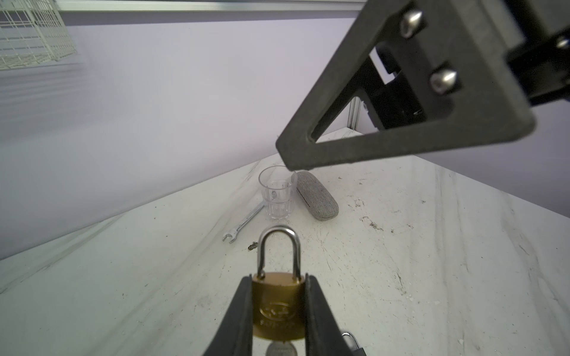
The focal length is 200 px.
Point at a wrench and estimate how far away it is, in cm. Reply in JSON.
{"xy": [232, 234], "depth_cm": 42.1}
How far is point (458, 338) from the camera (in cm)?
27.3
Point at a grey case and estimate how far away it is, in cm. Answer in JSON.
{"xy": [319, 200], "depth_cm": 44.3}
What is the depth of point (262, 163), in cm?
64.6
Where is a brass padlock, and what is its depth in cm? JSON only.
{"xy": [278, 288], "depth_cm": 8.2}
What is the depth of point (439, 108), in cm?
7.1
